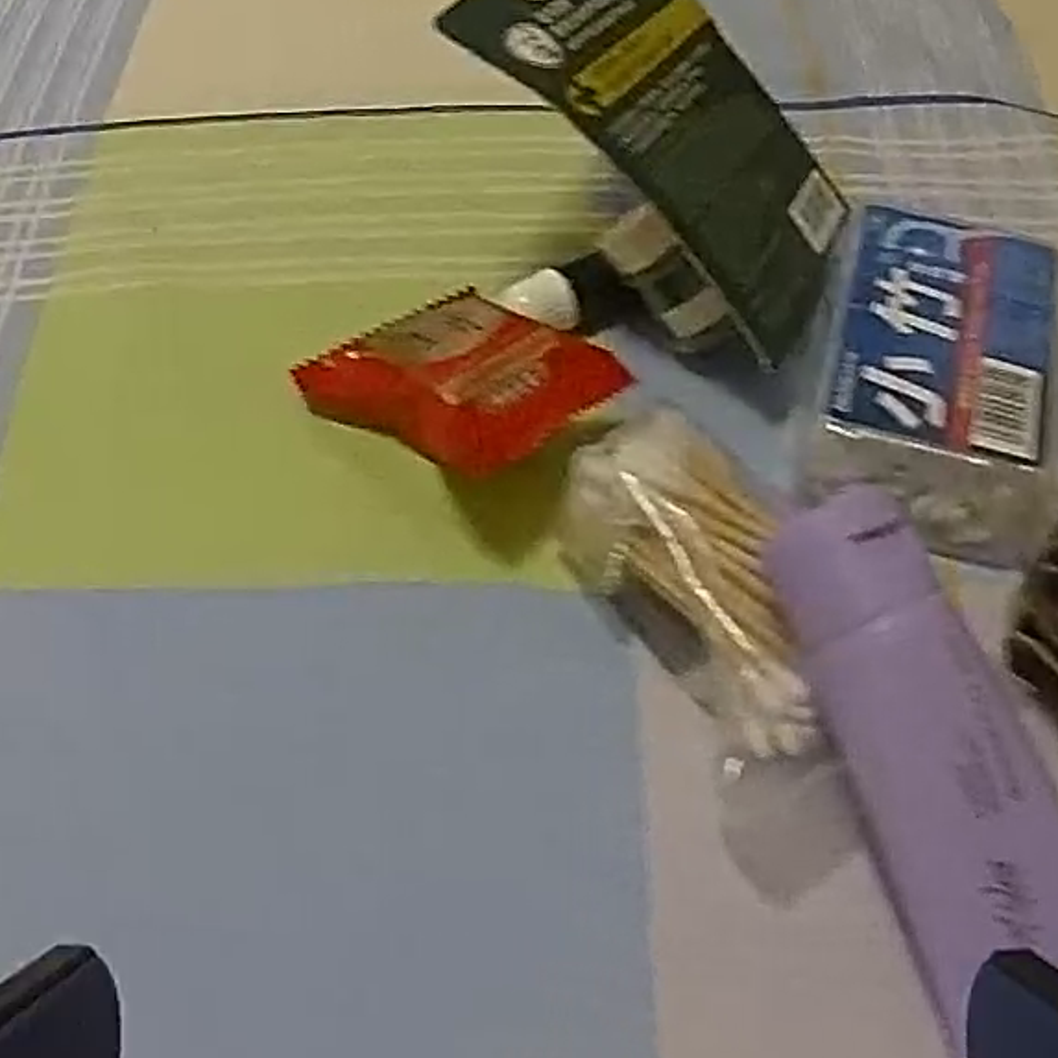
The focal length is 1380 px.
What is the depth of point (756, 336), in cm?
28.7
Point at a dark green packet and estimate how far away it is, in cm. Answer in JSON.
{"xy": [577, 13], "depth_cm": 28.9}
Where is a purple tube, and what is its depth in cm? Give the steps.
Location: (977, 848)
Opposite edges: (863, 815), (1025, 734)
Size in pixels = sqrt((1025 - 863)**2 + (815 - 734)**2) = 181 px
Actual size ~ 3.2 cm
Distance from the camera = focal length * actual size / size in pixels = 1380 * 3.2 / 181 = 24.4 cm
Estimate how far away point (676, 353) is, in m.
0.319
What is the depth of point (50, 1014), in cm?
11.4
